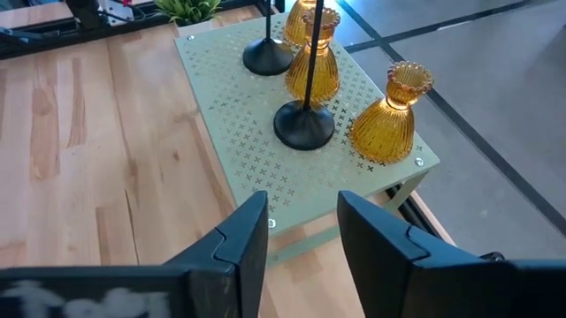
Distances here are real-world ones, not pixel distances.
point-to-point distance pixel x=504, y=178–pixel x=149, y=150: 166 cm
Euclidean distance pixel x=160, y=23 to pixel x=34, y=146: 37 cm
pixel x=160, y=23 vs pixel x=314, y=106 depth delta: 34 cm
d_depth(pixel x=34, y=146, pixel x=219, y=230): 40 cm
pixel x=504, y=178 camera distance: 144 cm
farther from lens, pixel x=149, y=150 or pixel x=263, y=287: pixel x=149, y=150
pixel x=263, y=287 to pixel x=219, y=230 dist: 33 cm
